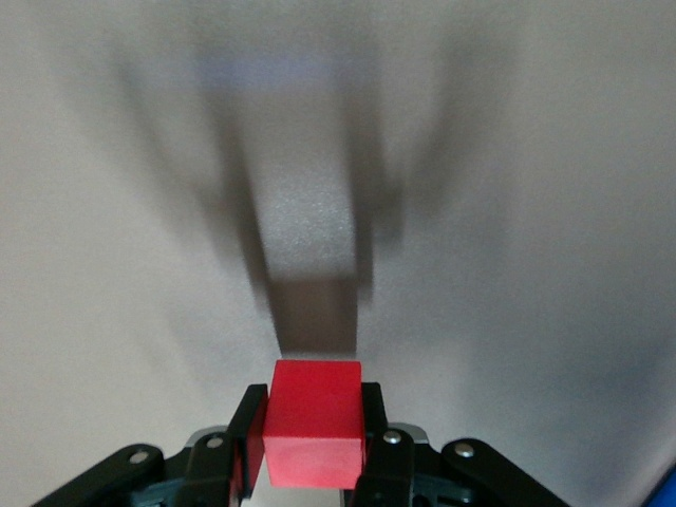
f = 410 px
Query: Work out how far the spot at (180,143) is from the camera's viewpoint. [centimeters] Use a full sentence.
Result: Measured from the camera, the spot at (180,143) is 13.9 centimetres away.
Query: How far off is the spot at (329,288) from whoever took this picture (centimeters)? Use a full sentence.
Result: The spot at (329,288) appears at a camera distance of 17.7 centimetres.
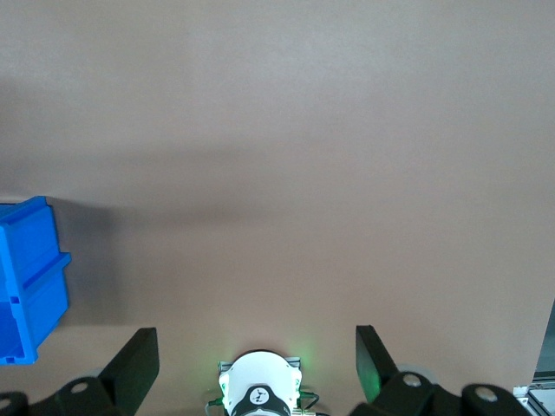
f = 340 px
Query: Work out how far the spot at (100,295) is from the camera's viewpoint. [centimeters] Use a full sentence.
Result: Measured from the camera, the spot at (100,295) is 69.2 centimetres away.
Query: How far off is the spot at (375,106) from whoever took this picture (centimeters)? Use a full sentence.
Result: The spot at (375,106) appears at a camera distance of 60.0 centimetres.
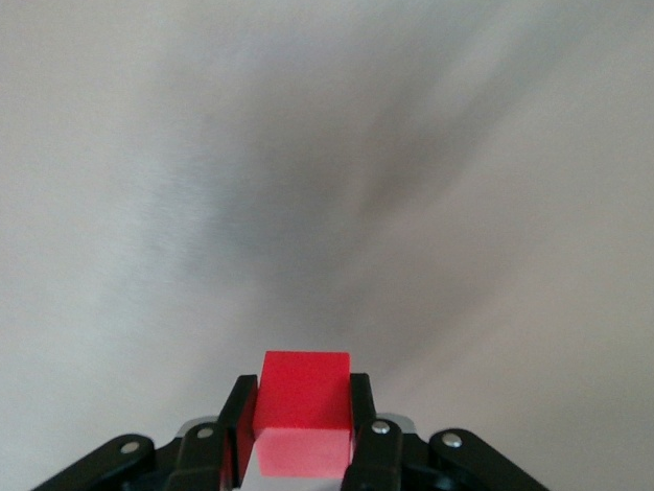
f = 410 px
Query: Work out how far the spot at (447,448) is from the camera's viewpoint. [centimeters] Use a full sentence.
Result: Measured from the camera, the spot at (447,448) is 10.4 centimetres away.
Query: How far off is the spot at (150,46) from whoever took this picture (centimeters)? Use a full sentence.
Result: The spot at (150,46) appears at a camera distance of 20.3 centimetres.
